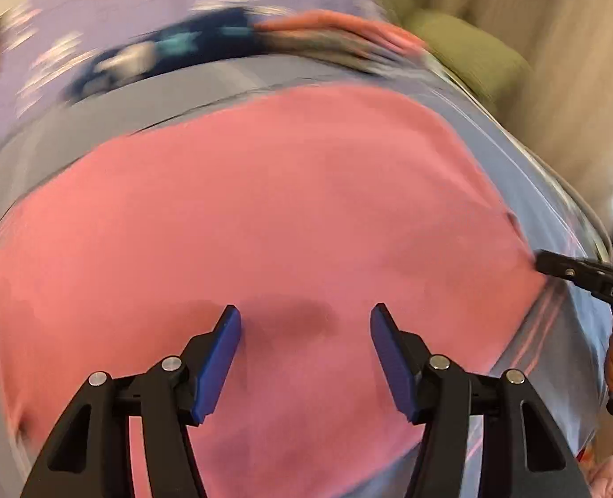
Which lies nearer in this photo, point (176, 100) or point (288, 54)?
point (176, 100)

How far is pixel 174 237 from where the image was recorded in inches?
5.91

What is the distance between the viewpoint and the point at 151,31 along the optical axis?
461 millimetres

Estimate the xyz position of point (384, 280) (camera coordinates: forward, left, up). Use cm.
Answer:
(15.0, -4.4, -1.8)

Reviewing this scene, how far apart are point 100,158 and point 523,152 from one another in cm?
74.6

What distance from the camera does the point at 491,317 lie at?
0.141 metres

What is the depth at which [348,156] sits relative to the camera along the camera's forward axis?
0.203 metres

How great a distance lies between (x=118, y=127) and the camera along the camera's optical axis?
0.693 feet

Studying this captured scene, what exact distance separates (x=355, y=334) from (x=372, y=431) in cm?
5.1

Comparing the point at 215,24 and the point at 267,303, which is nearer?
the point at 267,303

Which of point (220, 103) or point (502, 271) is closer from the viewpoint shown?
point (502, 271)

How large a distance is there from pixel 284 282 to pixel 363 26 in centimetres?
34.7

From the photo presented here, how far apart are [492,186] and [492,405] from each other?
0.216 metres

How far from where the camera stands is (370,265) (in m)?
0.154

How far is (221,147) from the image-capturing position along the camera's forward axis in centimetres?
19.6

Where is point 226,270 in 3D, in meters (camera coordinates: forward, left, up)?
(0.144, 0.043, -0.012)

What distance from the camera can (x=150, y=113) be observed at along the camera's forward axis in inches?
8.90

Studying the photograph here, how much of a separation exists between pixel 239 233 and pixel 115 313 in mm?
88

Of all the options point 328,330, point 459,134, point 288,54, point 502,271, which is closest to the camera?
point 328,330

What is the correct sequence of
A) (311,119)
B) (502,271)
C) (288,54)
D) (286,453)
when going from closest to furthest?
(286,453)
(502,271)
(311,119)
(288,54)

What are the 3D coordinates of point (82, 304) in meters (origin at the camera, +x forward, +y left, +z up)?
(0.119, 0.132, -0.034)

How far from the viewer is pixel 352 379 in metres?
0.119

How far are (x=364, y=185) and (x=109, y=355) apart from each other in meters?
0.195
